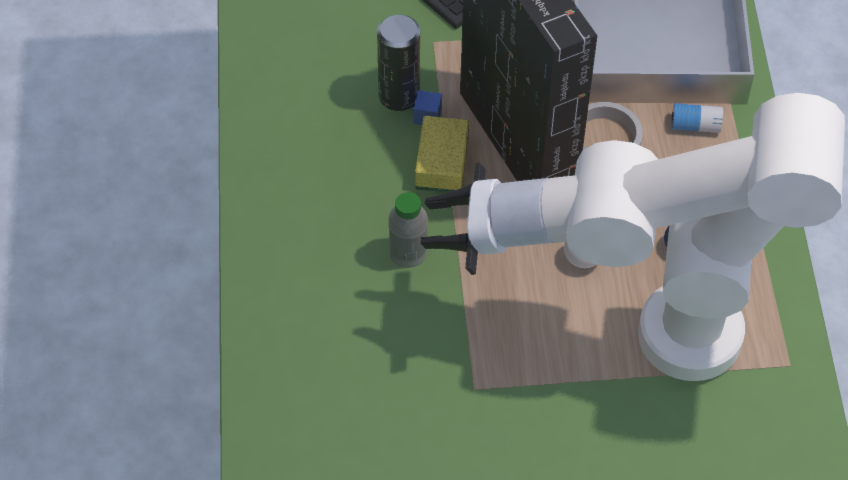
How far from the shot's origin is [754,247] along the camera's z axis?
1941 millimetres

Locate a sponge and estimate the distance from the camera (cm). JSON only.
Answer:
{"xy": [441, 154], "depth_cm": 226.8}

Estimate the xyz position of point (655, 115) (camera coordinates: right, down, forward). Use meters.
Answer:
(0.295, -0.159, 2.352)

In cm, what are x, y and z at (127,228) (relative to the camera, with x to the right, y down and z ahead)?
(-50.8, -2.0, 315.9)

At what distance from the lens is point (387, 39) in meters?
2.247

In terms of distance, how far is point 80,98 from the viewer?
3315 millimetres

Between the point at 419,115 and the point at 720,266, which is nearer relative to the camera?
the point at 720,266

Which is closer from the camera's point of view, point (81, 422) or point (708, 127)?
point (708, 127)

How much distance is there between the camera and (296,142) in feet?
7.634

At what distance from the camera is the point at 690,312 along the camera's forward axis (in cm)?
203.1

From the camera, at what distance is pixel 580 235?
1.942 meters

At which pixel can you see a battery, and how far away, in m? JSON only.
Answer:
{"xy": [697, 118], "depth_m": 2.313}

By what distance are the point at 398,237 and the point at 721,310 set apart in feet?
1.300

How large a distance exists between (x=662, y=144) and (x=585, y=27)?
34.2 centimetres

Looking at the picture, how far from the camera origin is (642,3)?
2.453 metres

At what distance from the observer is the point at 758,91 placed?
2.376 m

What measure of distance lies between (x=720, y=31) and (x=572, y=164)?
353mm

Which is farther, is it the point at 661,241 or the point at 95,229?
the point at 95,229

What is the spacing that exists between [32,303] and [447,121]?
3.489 ft
